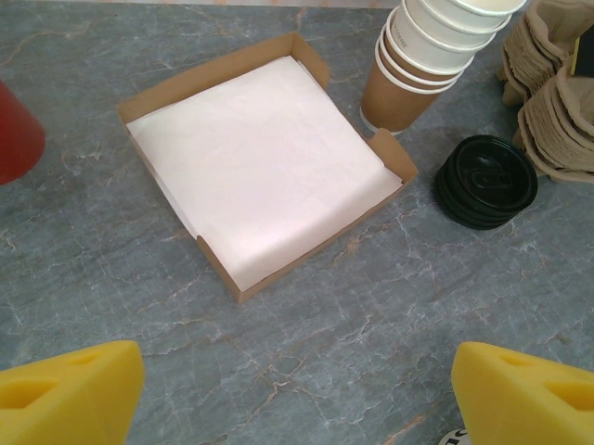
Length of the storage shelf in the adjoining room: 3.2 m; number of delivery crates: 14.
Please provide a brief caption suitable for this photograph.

Paper cups, black lids and a lined cardboard tray on a grey marbled surface.

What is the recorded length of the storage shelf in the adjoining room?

3.2 m

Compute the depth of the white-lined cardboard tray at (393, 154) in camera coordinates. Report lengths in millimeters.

370

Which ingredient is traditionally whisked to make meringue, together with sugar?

Egg whites

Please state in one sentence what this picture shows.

The picture shows a grey, veined surface holding a shallow cardboard tray with a white lining, stacked paper cups, black lids and moulded brown carriers, with yellow gripper fingers in the foreground.

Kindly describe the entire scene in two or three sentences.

A shallow brown cardboard tray lined with white paper rests on a grey, marble-patterned surface. To its right are a leaning stack of paper cups, a stack of black lids and moulded brown fibre carriers, while part of a red object appears at the left edge. Two yellow gripper fingers extend into view from the lower corners.

